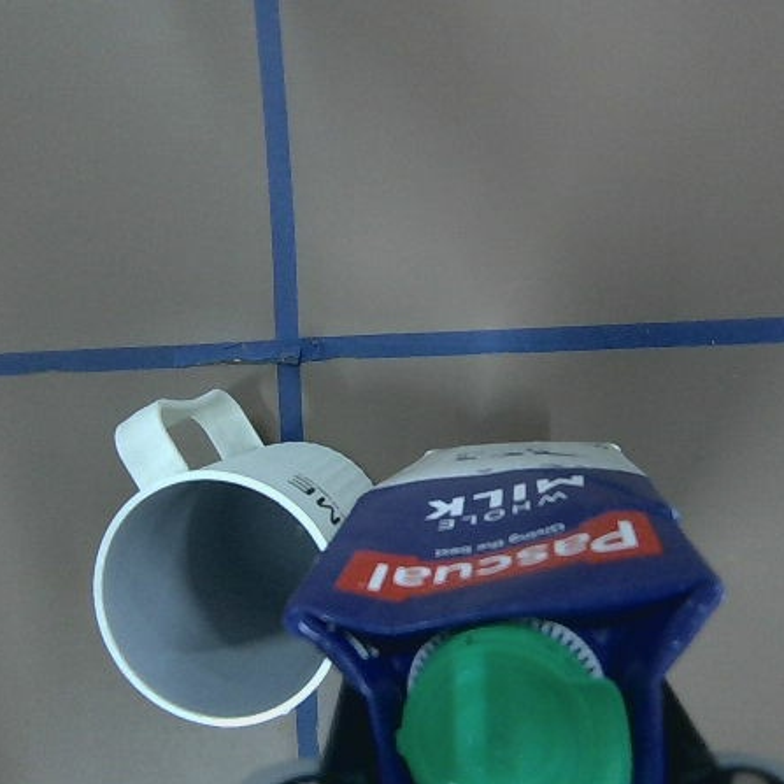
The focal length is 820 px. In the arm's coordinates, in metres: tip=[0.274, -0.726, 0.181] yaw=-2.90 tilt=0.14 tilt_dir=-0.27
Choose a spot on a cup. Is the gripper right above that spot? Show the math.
Cup: pixel (202, 560)
Where the gripper would land: (502, 714)
Gap right in the picture ≈ -0.125 m
Gap up in the picture ≈ -0.003 m
Picture right, in the arm's axes = (cos(yaw), sin(yaw)) = (cos(-2.90), sin(-2.90)) = (-0.971, -0.239)
Picture up, in the arm's axes = (-sin(yaw), cos(yaw)) = (0.239, -0.971)
Move = gap right × picture right + gap up × picture up = -0.125 × (-0.971, -0.239) + (-0.003) × (0.239, -0.971) = (0.121, 0.033) m
Target = tip + move = (0.274, -0.726) + (0.121, 0.033) = (0.395, -0.693) m
Distance to move = √(0.121² + 0.033²) = 0.125 m
Lined up (within 0.02 m)? 0.125 ≥ 0.02, so no
